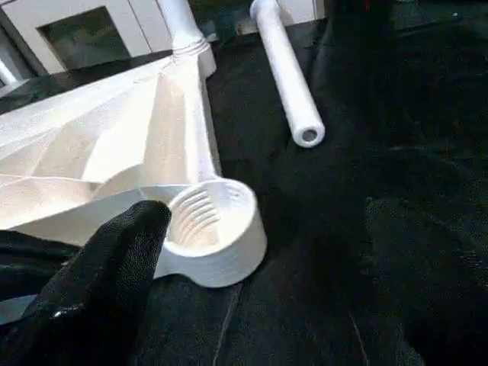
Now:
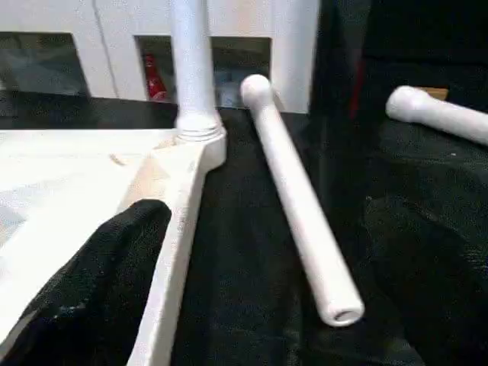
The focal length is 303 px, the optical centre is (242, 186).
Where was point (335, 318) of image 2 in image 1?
[303, 138]
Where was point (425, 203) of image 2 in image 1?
[411, 58]
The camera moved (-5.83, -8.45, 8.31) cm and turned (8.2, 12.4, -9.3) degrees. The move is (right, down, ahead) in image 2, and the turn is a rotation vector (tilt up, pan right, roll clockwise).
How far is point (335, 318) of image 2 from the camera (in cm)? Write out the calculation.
In image 1: (303, 138)
Lens distortion: small
Corrected for the turn = (303, 138) rotated by (-8.2, -12.4, 9.3) degrees = (240, 187)
Disparity in y = 187 - 318 = -131 px
Pixels from centre = 187 - 186 = 1 px
Depth = (focal length * move down - pixels from centre * move ahead) / disparity = (303 * (-8.45) - 1 * 8.31) / (-131) = (-2560.35 - 8.31) / (-131) = -2568.66 / (-131) = 19.6 cm
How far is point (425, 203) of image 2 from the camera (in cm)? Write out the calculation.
In image 1: (411, 58)
Lens distortion: small
Corrected for the turn = (411, 58) rotated by (-8.2, -12.4, 9.3) degrees = (341, 135)
Disparity in x = 341 - 425 = -84 px
Pixels from centre = 341 - 242 = 99 px
Depth = (focal length * move right - pixels from centre * move ahead) / disparity = (303 * (-5.83) - 99 * 8.31) / (-84) = (-1766.49 - 822.69) / (-84) = -2589.18 / (-84) = 30.8 cm
